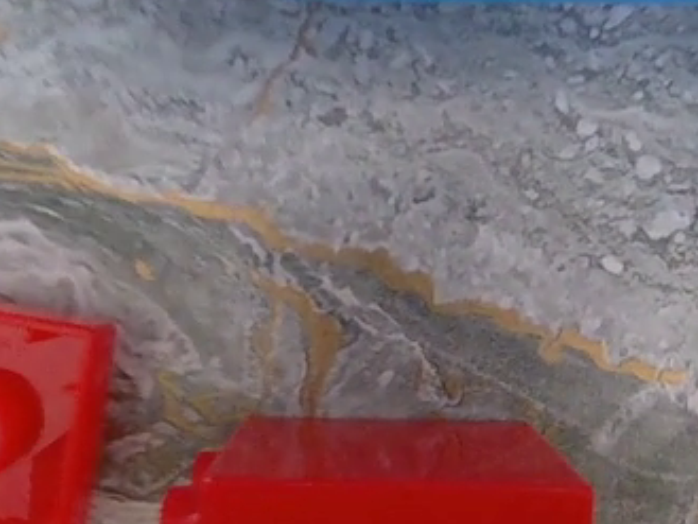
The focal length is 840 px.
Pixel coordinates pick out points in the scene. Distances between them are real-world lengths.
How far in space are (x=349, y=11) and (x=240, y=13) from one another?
14mm

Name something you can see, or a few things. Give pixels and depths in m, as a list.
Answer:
- marbled desk (533, 240): 0.109 m

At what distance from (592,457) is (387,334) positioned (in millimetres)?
32

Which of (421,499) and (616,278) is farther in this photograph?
(616,278)

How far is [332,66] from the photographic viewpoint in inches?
4.31

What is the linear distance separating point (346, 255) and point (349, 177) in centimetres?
1.0

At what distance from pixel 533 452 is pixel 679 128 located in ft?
0.156

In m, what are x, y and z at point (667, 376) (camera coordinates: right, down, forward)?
(0.043, 0.015, 0.109)

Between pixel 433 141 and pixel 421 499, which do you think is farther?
pixel 433 141

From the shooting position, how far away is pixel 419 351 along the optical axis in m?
0.110

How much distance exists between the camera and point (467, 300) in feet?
0.359

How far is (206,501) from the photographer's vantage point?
0.079m

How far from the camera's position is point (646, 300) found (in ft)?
0.358

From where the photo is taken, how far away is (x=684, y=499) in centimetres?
10.9

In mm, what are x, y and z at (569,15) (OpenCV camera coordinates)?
(29, -32, 109)

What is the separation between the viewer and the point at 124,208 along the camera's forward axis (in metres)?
0.110

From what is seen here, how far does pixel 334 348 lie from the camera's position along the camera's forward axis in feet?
0.361
